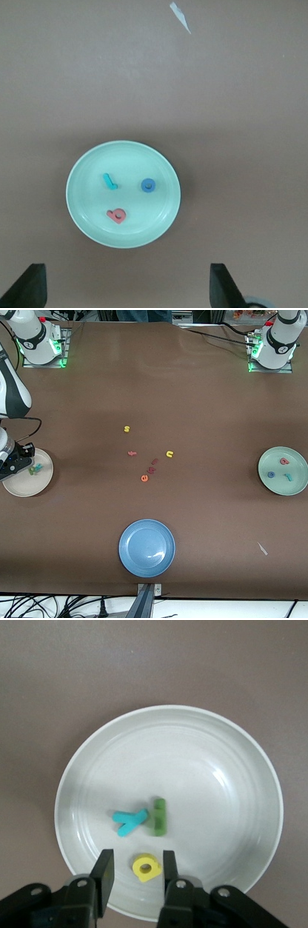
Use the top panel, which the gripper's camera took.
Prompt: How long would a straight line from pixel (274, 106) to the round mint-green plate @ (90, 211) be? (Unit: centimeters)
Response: 37.4 centimeters

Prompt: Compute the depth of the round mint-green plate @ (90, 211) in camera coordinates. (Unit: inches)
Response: 20.2 inches

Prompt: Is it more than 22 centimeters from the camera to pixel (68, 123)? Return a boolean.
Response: true

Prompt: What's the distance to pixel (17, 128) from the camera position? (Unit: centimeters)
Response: 48.4 centimeters

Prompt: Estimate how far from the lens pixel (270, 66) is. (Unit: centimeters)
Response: 48.6 centimeters

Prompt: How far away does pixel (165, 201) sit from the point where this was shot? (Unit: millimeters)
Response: 514 millimeters

